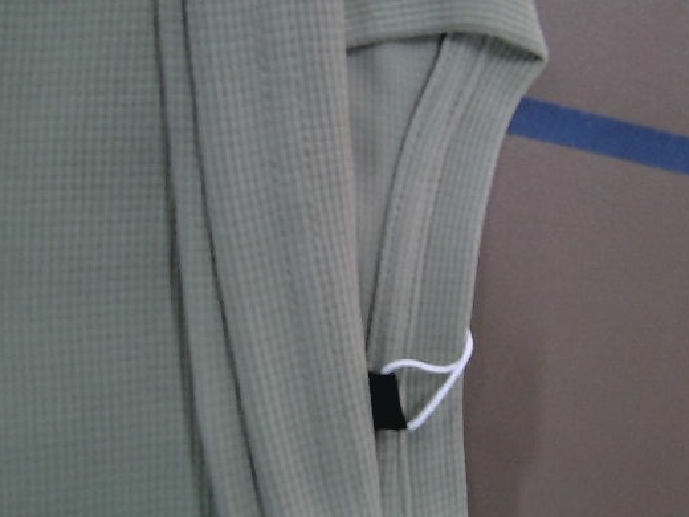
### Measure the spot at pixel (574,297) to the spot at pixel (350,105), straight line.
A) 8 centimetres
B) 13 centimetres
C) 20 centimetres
A)

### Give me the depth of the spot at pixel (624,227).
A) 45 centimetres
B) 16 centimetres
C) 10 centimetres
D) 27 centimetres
B)

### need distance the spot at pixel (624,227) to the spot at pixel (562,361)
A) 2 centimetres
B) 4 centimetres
B)

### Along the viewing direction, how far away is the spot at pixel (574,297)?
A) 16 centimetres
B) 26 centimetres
A)

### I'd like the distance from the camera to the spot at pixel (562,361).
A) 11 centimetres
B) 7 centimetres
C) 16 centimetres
C)

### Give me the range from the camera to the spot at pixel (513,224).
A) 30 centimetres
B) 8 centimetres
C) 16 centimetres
C)

